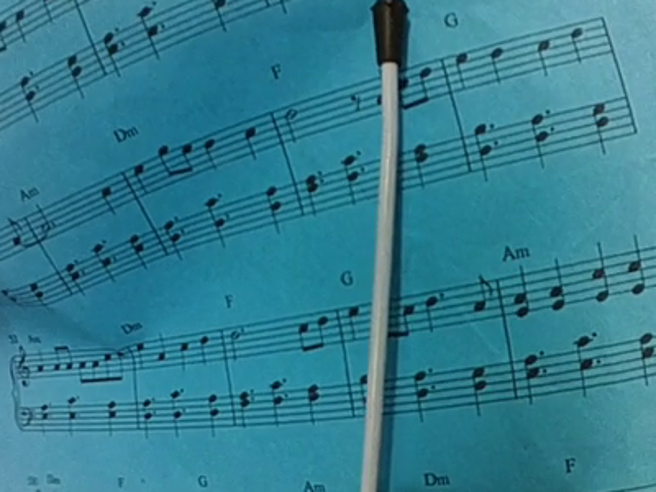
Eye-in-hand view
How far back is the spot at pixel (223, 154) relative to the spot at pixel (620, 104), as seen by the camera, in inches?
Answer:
roughly 1.1in
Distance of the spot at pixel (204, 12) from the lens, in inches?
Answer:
roughly 3.9in
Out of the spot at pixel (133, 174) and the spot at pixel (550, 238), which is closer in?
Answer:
the spot at pixel (550, 238)
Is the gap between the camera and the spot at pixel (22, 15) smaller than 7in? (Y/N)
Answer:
Y
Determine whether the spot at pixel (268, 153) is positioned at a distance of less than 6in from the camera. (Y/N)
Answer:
Y
